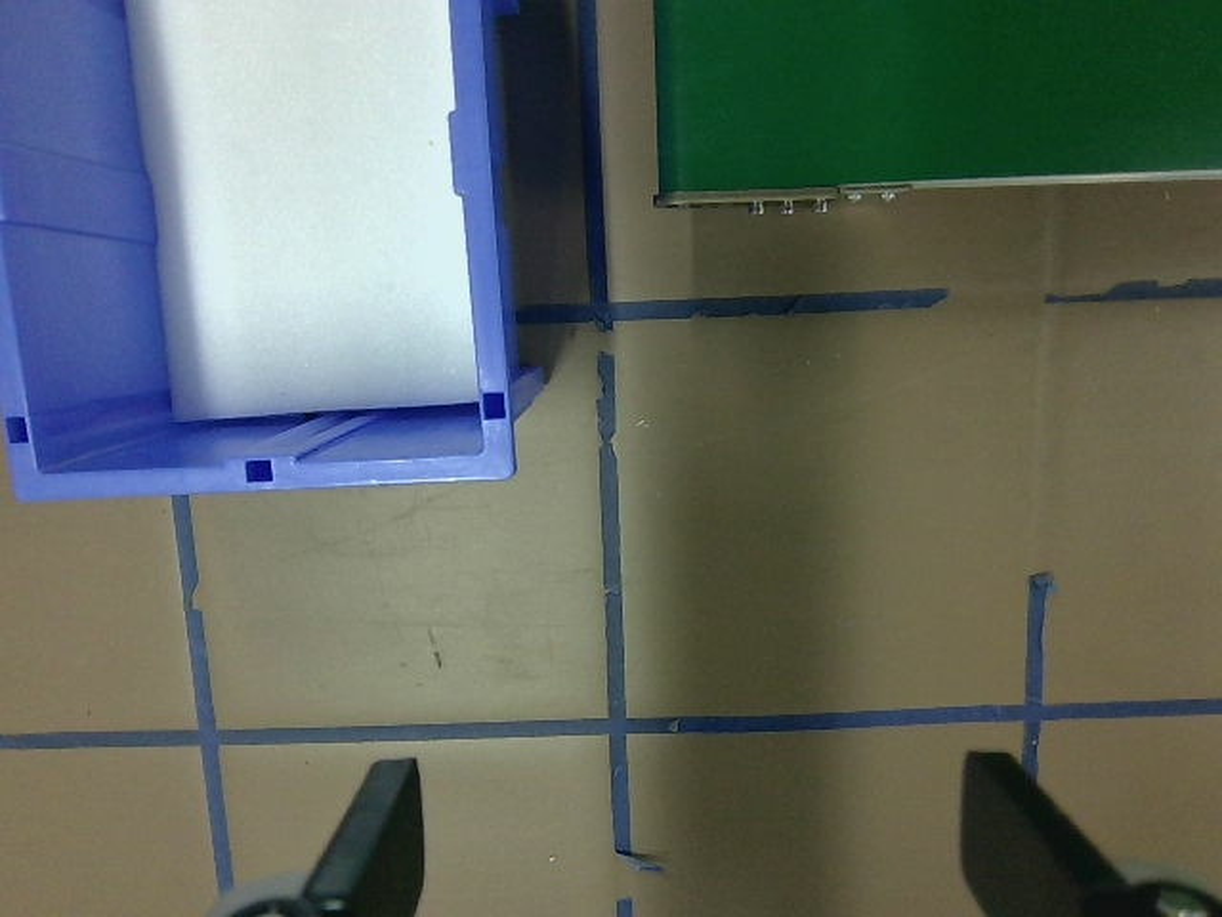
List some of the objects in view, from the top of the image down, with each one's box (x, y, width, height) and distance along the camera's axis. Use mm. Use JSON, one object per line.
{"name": "white foam sheet", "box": [128, 0, 349, 420], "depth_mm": 432}
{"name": "blue plastic bin", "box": [0, 0, 542, 501], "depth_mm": 378}
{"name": "green board", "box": [655, 0, 567, 203], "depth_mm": 382}

